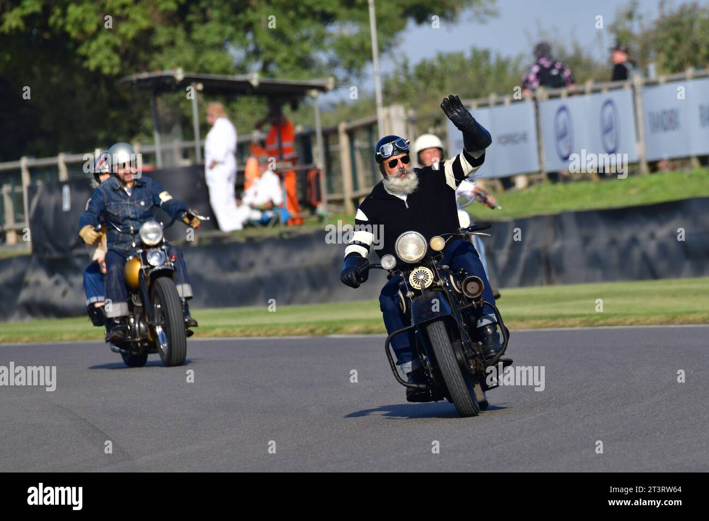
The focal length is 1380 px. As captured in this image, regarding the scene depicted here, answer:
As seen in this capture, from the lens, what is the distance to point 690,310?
1480 centimetres

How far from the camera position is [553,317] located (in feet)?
50.8

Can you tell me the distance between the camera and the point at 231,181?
24.4 meters

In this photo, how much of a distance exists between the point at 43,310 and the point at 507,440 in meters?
13.8

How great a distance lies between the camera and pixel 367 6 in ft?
134

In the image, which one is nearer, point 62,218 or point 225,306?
point 225,306

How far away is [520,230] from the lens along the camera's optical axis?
1861 centimetres

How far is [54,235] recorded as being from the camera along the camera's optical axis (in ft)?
80.8

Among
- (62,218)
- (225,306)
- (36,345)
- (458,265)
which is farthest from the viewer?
(62,218)

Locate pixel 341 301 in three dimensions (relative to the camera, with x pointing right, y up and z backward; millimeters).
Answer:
(-191, -580, -19656)

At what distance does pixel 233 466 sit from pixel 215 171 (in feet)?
56.6

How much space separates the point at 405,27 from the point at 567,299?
88.4 feet

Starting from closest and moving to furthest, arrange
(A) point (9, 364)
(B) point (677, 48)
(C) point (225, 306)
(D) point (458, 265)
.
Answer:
1. (D) point (458, 265)
2. (A) point (9, 364)
3. (C) point (225, 306)
4. (B) point (677, 48)

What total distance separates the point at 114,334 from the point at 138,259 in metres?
0.71

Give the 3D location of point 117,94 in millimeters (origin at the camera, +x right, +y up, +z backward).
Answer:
(-7545, 5305, -43844)

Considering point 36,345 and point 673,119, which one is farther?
point 673,119

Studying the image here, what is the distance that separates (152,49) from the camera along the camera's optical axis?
4044cm

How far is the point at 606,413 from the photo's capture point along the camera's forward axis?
8.09 m

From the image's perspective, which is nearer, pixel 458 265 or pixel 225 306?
pixel 458 265

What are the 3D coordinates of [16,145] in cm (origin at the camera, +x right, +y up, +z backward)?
(-1139, 389, -4641)

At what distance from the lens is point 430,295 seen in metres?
8.13

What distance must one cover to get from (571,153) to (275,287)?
898cm

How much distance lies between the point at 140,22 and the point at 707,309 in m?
26.6
